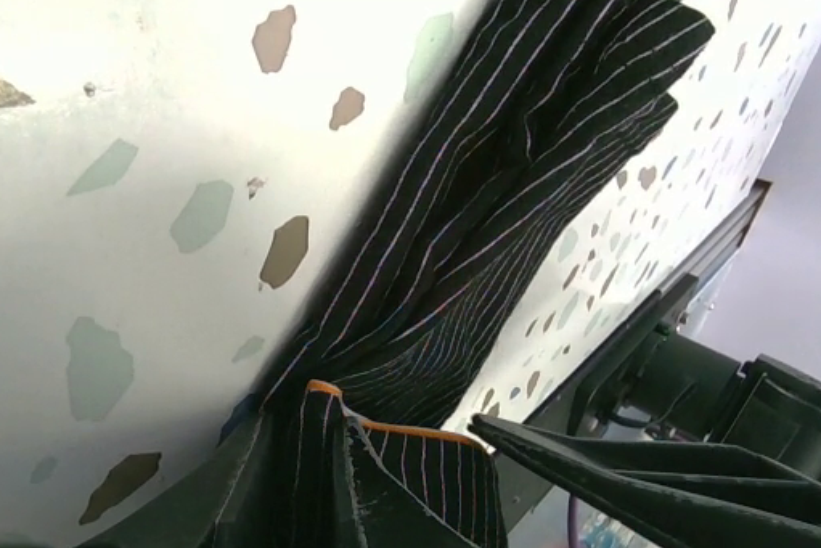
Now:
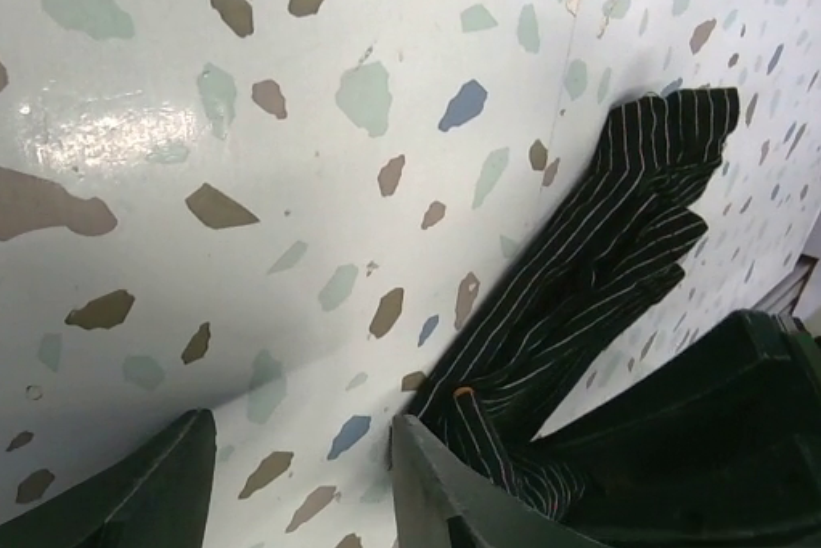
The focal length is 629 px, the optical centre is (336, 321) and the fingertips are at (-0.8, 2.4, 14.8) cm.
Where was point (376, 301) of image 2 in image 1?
[267, 236]
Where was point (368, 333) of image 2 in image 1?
[259, 282]
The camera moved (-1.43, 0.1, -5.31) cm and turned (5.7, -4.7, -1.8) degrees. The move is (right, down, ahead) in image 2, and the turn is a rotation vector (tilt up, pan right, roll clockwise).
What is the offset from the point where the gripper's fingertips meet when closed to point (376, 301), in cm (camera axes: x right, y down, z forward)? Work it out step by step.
In image 1: (267, 236)
Lens distortion: small
Corrected for the turn = (267, 236) rotated by (-5.7, 4.7, 1.8) degrees = (321, 298)
Shift in x = 321 - 376 = -55 px
Pixels from centre = 321 - 336 = -15 px
Depth = (focal length * move right - pixels from centre * move ahead) / shift = (629 * (-1.43) - (-15) * (-5.31)) / (-55) = (-899.47 - 79.65) / (-55) = -979.12 / (-55) = 17.8 cm
Right of the camera = (x - centre x) * depth / focal length = (376 - 336) * 17.8 / 629 = 1.1 cm
Down from the camera = (y - centre y) * depth / focal length = (301 - 321) * 17.8 / 629 = -0.6 cm
Offset = (right, down, depth) - fingertips = (1.1, -0.6, 17.8) - (-0.8, 2.4, 14.8) = (1.9, -3.0, 3.0) cm
Between the fingers? no
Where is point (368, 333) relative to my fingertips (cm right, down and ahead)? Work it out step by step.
In image 1: (259, 282)
Lens distortion: small
Corrected for the turn = (259, 282) rotated by (-5.7, 4.7, 1.8) degrees = (311, 343)
Shift in x = 311 - 368 = -57 px
Pixels from centre = 311 - 336 = -25 px
Depth = (focal length * move right - pixels from centre * move ahead) / shift = (629 * (-1.43) - (-25) * (-5.31)) / (-57) = (-899.47 - 132.75) / (-57) = -1032.22 / (-57) = 18.1 cm
Right of the camera = (x - centre x) * depth / focal length = (368 - 336) * 18.1 / 629 = 0.9 cm
Down from the camera = (y - centre y) * depth / focal length = (333 - 321) * 18.1 / 629 = 0.3 cm
Offset = (right, down, depth) - fingertips = (0.9, 0.3, 18.1) - (-0.8, 2.4, 14.8) = (1.7, -2.1, 3.3) cm
Between the fingers? no
